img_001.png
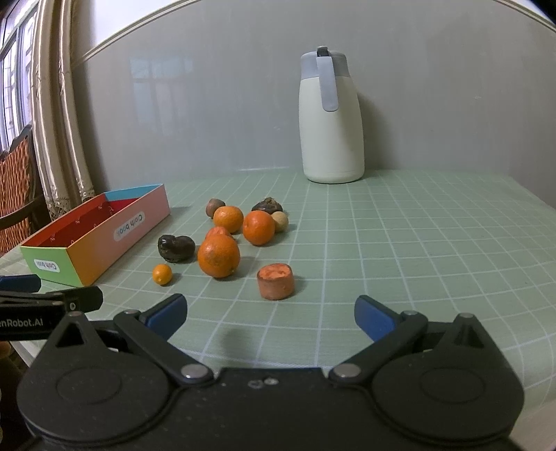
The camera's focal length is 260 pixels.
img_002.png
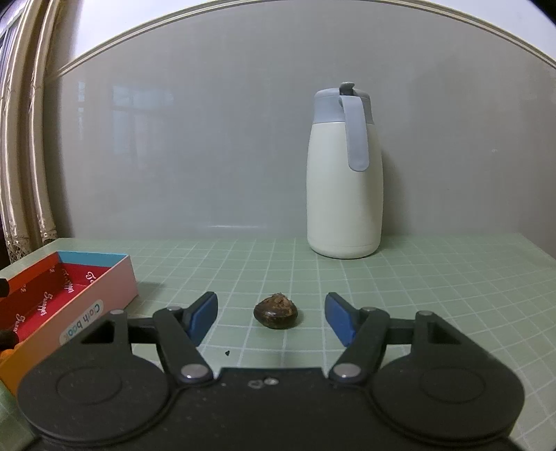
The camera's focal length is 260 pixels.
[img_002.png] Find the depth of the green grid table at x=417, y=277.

0.316 m

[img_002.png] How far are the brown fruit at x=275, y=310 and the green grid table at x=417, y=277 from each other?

0.212 m

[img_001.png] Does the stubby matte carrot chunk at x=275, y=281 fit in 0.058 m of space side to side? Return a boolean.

true

